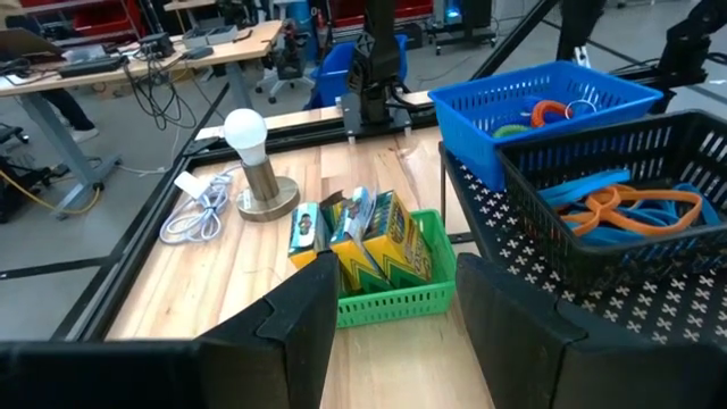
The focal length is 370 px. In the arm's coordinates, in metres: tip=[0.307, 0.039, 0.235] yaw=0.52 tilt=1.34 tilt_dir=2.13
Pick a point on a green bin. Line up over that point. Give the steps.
Green bin: pixel (398, 303)
Where the gripper would land: below the image
Offset right in the image: about -0.019 m
Offset up in the image: about 0.168 m
Image right, in the arm's axes = (cos(yaw), sin(yaw)) = (cos(0.52), sin(0.52)) = (0.868, 0.497)
Image up, in the arm's axes = (-sin(yaw), cos(yaw)) = (-0.497, 0.868)
Move = offset right * image right + offset up * image up = -0.019 * (0.868, 0.497) + 0.168 * (-0.497, 0.868) = (-0.100, 0.136) m
Goal = tip + move = (0.307, 0.039) + (-0.100, 0.136) = (0.207, 0.175) m
Distance to move = sqrt((-0.100)^2 + 0.136^2) = 0.169 m
Already lined up (within 0.02 m)? 0.169 >= 0.02, so no
